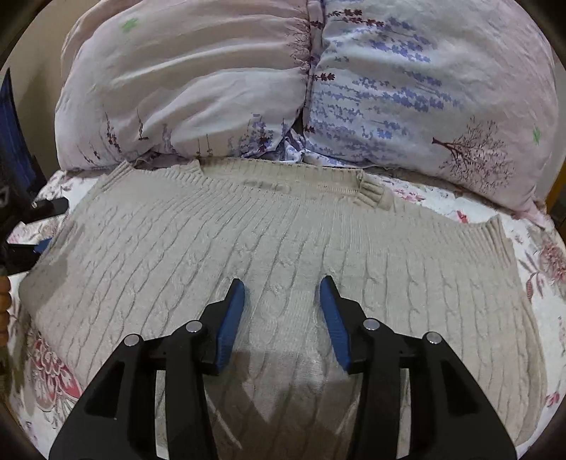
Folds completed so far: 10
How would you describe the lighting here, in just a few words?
Bright and fairly even

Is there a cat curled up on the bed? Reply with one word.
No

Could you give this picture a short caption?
Gripper reaching for beige fabric

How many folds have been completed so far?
So far, 10 folds have been completed.

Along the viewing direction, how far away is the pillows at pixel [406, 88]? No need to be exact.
16 centimeters

